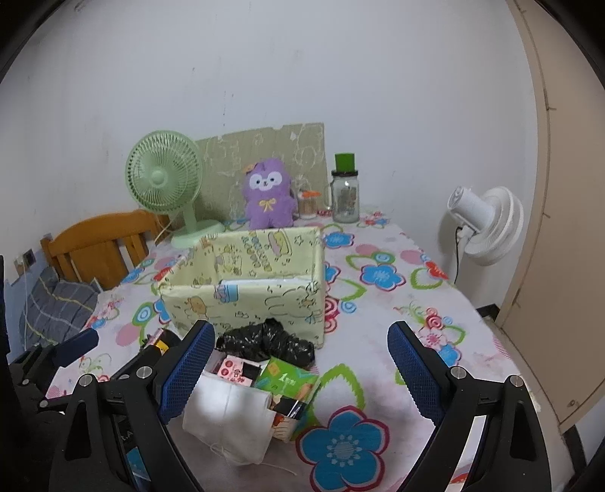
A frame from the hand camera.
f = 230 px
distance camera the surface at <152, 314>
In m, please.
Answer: approx. 0.341 metres
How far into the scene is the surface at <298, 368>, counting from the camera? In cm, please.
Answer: approx. 20.1 centimetres
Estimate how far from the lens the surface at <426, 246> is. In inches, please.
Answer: approx. 32.1 inches
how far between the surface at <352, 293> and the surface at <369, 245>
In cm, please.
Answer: approx. 17.1 centimetres
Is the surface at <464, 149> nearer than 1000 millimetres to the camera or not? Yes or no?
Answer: yes
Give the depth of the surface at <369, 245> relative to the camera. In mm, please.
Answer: approx. 487 millimetres
